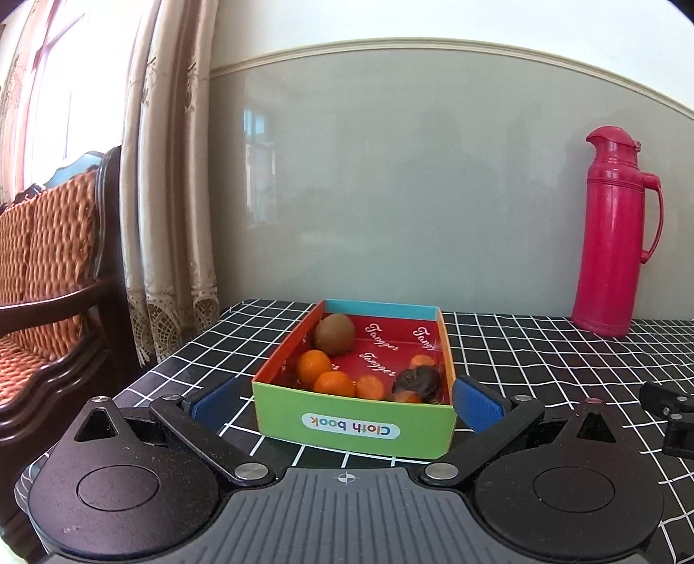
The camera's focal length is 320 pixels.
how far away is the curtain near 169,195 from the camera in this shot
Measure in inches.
22.7 inches
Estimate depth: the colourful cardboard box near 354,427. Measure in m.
0.242 meters
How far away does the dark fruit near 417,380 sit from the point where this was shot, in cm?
31.3 centimeters
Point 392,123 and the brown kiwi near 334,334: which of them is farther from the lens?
point 392,123
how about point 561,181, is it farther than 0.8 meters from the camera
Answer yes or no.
no
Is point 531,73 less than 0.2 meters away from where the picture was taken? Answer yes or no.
no
